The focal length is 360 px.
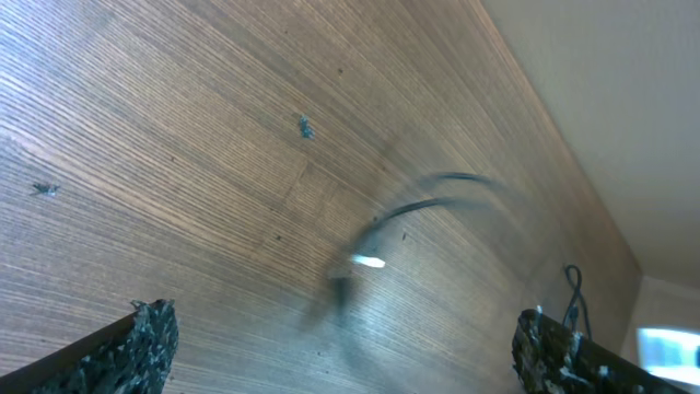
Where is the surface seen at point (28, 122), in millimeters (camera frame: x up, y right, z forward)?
(43, -183, 200)

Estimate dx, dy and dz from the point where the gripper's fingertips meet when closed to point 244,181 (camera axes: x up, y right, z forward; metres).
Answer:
(0.047, -0.081, 0.180)

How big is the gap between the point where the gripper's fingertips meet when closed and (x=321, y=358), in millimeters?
267

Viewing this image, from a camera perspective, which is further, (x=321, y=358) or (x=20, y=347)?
(x=321, y=358)

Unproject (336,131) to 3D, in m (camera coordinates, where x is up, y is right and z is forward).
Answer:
(0.059, -0.013, 0.318)

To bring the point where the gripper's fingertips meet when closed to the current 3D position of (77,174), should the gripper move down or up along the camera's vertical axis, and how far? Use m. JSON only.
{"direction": "up", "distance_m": 0.048}

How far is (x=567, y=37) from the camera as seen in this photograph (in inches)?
16.20

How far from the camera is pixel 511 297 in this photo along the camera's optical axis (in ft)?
1.71

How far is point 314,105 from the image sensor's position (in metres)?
0.30

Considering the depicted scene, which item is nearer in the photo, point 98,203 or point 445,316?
point 98,203

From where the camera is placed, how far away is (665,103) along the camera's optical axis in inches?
16.88

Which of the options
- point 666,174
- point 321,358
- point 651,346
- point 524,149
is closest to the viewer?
point 651,346

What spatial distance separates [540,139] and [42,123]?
562 millimetres

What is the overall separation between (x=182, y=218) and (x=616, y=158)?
0.62 meters

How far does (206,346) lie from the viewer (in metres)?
0.27

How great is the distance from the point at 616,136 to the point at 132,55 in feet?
1.97

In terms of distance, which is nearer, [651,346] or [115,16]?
[115,16]

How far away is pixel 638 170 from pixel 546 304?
0.26 m

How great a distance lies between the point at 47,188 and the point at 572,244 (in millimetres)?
711

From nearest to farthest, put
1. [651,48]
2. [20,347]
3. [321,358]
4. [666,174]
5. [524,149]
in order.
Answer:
[20,347]
[321,358]
[651,48]
[524,149]
[666,174]

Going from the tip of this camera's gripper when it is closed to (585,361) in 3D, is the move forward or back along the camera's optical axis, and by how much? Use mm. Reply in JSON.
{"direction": "back", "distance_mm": 26}

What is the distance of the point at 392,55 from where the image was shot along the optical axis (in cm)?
34.6

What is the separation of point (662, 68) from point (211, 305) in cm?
52.1

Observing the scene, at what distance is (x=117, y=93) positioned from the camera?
0.728 feet

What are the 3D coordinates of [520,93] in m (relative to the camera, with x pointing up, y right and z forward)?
(0.142, 0.230, 0.478)

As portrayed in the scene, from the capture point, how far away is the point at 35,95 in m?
0.20

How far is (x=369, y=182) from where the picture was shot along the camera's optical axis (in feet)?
1.13
